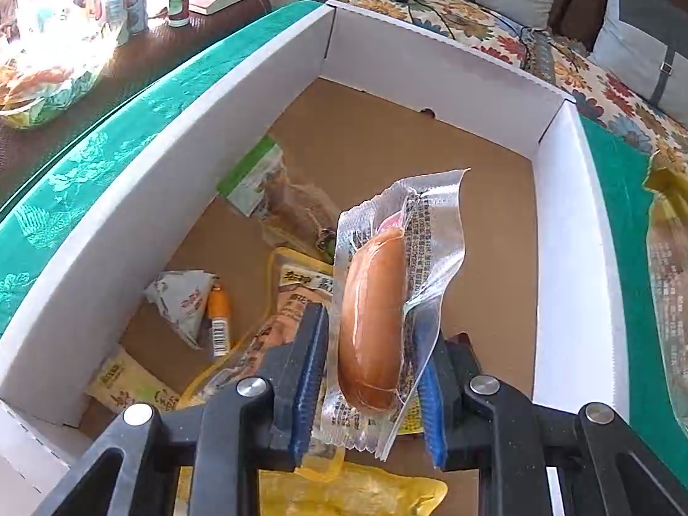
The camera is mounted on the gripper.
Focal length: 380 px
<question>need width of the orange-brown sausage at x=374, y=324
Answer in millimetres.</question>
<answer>Roughly 18 millimetres.</answer>
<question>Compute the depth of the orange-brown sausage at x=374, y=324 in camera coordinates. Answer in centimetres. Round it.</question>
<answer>Roughly 10 centimetres.</answer>
